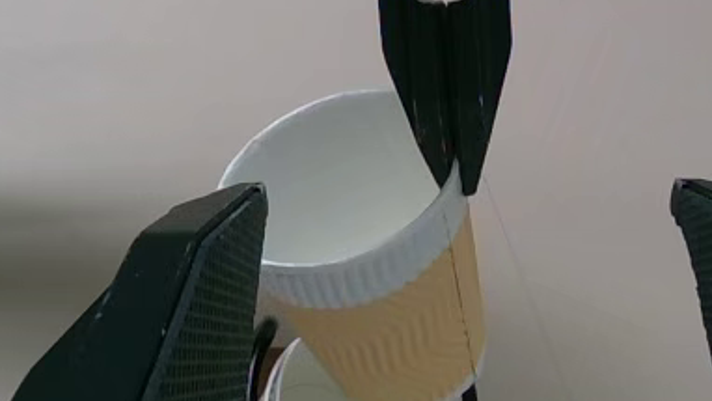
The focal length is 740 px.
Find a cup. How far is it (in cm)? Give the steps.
Pixel: (368, 254)
Edges: (272, 298), (469, 217)
Span in the image = sqrt((469 - 272)^2 + (298 - 217)^2) = 213 px
Real span: about 5.7 cm
Distance from the camera = focal length * real span / span in the image = 740 * 5.7 / 213 = 19.8 cm
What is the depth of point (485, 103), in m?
0.176
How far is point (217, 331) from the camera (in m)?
0.079
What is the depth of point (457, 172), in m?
0.189
